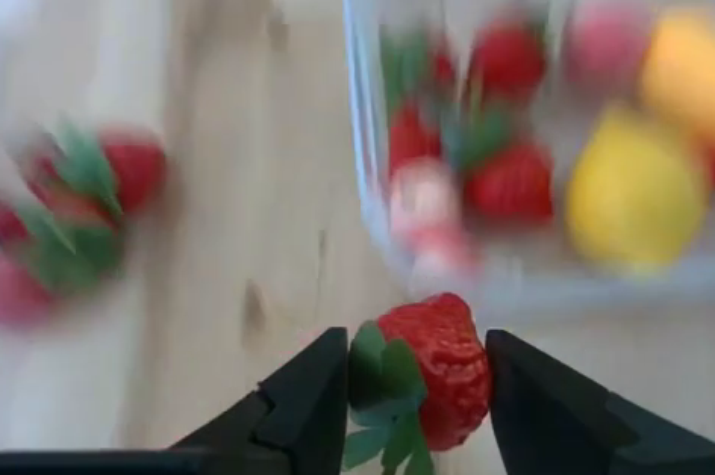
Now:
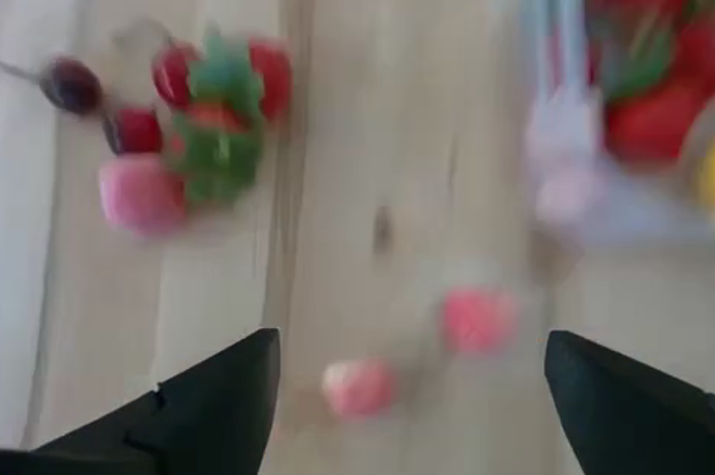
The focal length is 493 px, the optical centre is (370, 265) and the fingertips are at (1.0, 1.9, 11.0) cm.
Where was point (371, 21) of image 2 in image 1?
[248, 114]
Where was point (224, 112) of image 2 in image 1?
[84, 205]
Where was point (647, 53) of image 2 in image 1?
[483, 122]
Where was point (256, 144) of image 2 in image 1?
[118, 235]
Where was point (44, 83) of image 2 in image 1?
out of view
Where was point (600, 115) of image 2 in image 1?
[453, 185]
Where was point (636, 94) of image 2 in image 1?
[484, 162]
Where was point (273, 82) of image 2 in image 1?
[136, 173]
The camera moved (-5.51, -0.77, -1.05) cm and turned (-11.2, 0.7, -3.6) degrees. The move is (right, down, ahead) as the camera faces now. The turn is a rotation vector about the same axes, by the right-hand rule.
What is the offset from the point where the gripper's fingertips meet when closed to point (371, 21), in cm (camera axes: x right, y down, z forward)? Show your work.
Same point in image 1: (248, 114)
Lens distortion: small
With the camera's turn undone = (248, 114) rotated by (11.2, -0.7, 3.6) degrees = (244, -9)
Parallax in x = 244 - 371 = -127 px
Pixels from centre = 244 - 370 = -126 px
Depth = (focal length * move right - pixels from centre * move ahead) / parallax = (493 * (-5.51) - (-126) * (-1.05)) / (-127) = (-2716.43 - 132.3) / (-127) = -2848.73 / (-127) = 22.4 cm
Right of the camera = (x - centre x) * depth / focal length = (371 - 370) * 22.4 / 493 = 0.0 cm
Down from the camera = (y - centre y) * depth / focal length = (21 - 265) * 22.4 / 493 = -11.1 cm
Offset = (right, down, depth) - fingertips = (0.0, -11.1, 22.4) - (1.0, 1.9, 11.0) = (-1.0, -13.0, 11.4) cm
Would closing now pinch that exact spot? no
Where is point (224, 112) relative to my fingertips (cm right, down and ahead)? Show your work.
Same point in image 1: (84, 205)
Lens distortion: small
With the camera's turn undone = (84, 205) rotated by (11.2, -0.7, 3.6) degrees = (69, 83)
Parallax in x = 69 - 224 = -155 px
Pixels from centre = 69 - 370 = -301 px
Depth = (focal length * move right - pixels from centre * move ahead) / parallax = (493 * (-5.51) - (-301) * (-1.05)) / (-155) = (-2716.43 - 316.05) / (-155) = -3032.48 / (-155) = 19.6 cm
Right of the camera = (x - centre x) * depth / focal length = (224 - 370) * 19.6 / 493 = -5.8 cm
Down from the camera = (y - centre y) * depth / focal length = (112 - 265) * 19.6 / 493 = -6.1 cm
Offset = (right, down, depth) - fingertips = (-5.8, -6.1, 19.6) - (1.0, 1.9, 11.0) = (-6.8, -8.0, 8.6) cm
Would closing now pinch that exact spot? no
